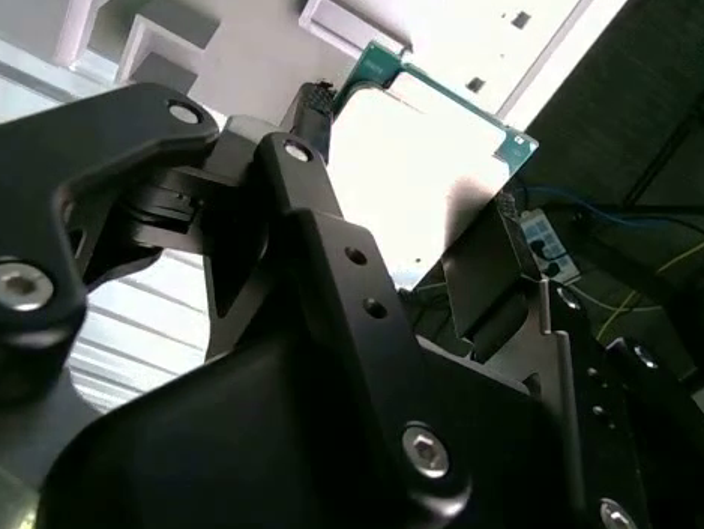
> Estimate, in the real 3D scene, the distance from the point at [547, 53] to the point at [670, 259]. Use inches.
Approximately 49.7in.
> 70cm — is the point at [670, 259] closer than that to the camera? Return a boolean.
False
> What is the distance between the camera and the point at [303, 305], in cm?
Around 8.5cm.
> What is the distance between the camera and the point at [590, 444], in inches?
Depth: 3.3in.
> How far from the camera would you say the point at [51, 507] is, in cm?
It's 5.5cm away.
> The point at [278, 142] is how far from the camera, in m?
The point at [278, 142] sits about 0.111m away.
